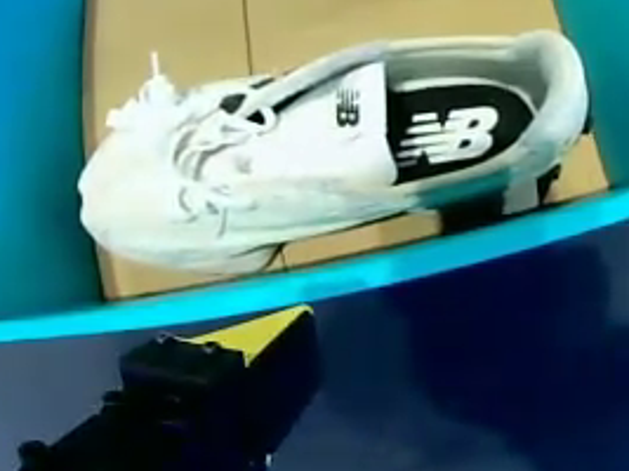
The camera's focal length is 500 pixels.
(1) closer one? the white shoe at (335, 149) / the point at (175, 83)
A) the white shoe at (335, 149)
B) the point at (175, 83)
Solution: A)
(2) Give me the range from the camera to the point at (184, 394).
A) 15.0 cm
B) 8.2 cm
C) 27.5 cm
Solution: B)
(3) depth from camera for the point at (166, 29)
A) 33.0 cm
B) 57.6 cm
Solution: A)
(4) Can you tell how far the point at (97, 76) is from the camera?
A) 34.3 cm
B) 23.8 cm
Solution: A)
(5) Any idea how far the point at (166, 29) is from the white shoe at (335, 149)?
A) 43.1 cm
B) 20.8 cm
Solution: B)
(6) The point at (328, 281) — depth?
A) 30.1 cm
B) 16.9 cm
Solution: B)
